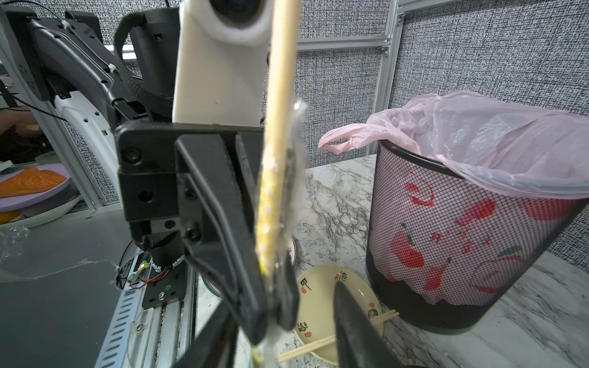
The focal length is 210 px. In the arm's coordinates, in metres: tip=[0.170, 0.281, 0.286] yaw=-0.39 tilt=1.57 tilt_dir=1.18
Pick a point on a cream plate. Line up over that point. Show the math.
Cream plate: pixel (316, 326)
Going straight down, the gripper lands at: (288, 296)
Gap right in the image: about 0.036 m
Gap up in the image: about 0.138 m, after correcting for the viewing angle (in raw pixels, the point is below the landing spot)
Image right, in the arm's axes = (cos(yaw), sin(yaw)) = (cos(-0.39), sin(-0.39)) = (0.925, -0.380)
Image up, in the arm's axes = (-sin(yaw), cos(yaw)) = (0.380, 0.925)
Move = gap right * image right + gap up * image up = 0.036 * (0.925, -0.380) + 0.138 * (0.380, 0.925) = (0.086, 0.114) m
Target = tip + move = (0.170, 0.281) + (0.086, 0.114) = (0.256, 0.395) m
Distance to move = sqrt(0.086^2 + 0.114^2) = 0.143 m
Lined up already (within 0.02 m)? 0.143 >= 0.02, so no
